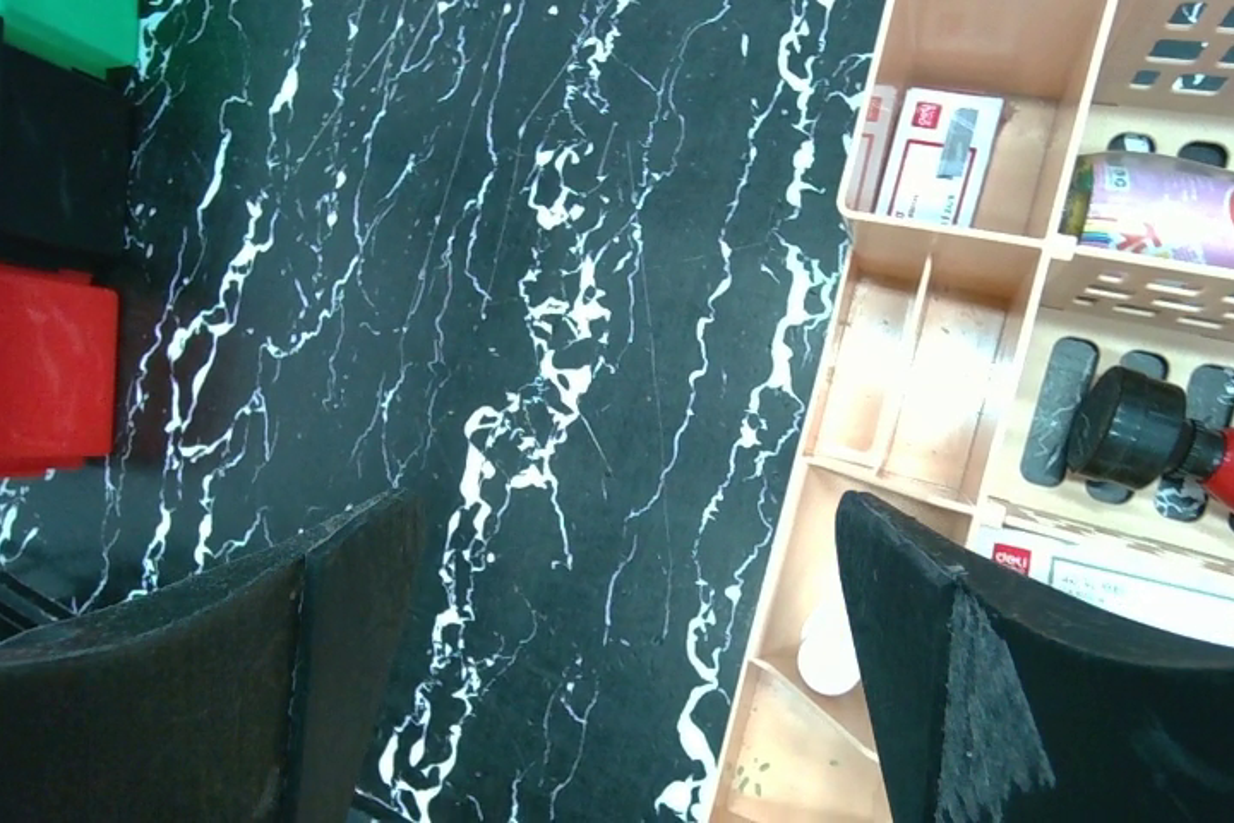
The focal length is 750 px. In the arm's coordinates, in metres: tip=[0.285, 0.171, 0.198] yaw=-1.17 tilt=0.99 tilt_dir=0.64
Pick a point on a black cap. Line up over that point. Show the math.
Black cap: pixel (1138, 441)
Going straight down, the gripper lands at: (787, 489)
Gap right in the picture ~ 0.124 m
Gap up in the picture ~ 0.016 m
Picture right, in the arm's axes = (cos(yaw), sin(yaw)) = (cos(-1.17), sin(-1.17)) = (0.390, -0.921)
Picture up, in the arm's axes = (-sin(yaw), cos(yaw)) = (0.921, 0.390)
Move = gap right * picture right + gap up * picture up = 0.124 * (0.390, -0.921) + 0.016 * (0.921, 0.390) = (0.063, -0.108) m
Target = tip + move = (0.285, 0.171) + (0.063, -0.108) = (0.348, 0.063) m
Distance to move = sqrt(0.063**2 + (-0.108)**2) = 0.125 m
Lined up already (within 0.02 m)? 0.125 >= 0.02, so no
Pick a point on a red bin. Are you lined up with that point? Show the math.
Red bin: pixel (23, 318)
Going straight down, the gripper lands at: (787, 489)
Gap right in the picture ~ -0.404 m
Gap up in the picture ~ 0.096 m
Picture right, in the arm's axes = (cos(yaw), sin(yaw)) = (cos(-1.17), sin(-1.17)) = (0.390, -0.921)
Picture up, in the arm's axes = (-sin(yaw), cos(yaw)) = (0.921, 0.390)
Move = gap right * picture right + gap up * picture up = -0.404 * (0.390, -0.921) + 0.096 * (0.921, 0.390) = (-0.069, 0.410) m
Target = tip + move = (0.285, 0.171) + (-0.069, 0.410) = (0.216, 0.581) m
Distance to move = sqrt((-0.069)**2 + 0.410**2) = 0.416 m
Lined up (within 0.02 m)? 0.416 >= 0.02, so no
